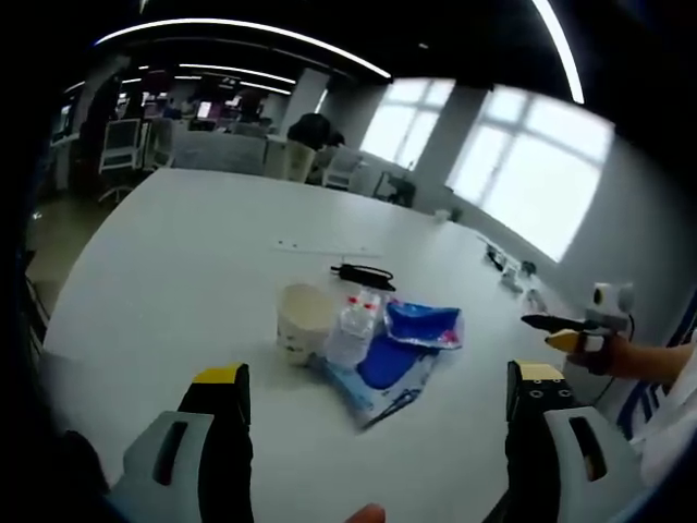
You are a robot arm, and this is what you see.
From the lens, pixel column 370, row 352 is about 31.3 cm away.
Pixel column 274, row 120 sits 465.5 cm from the camera.
Pixel column 370, row 393 appears at a camera distance of 25.5 cm.
Out of pixel column 219, row 142 and pixel column 479, row 385, closest to the camera is pixel column 479, row 385.
The distance between the camera and pixel column 266, row 218 comes out to 56.0 cm.
The z-distance from the camera to pixel column 449, row 95 is 259.4 cm.
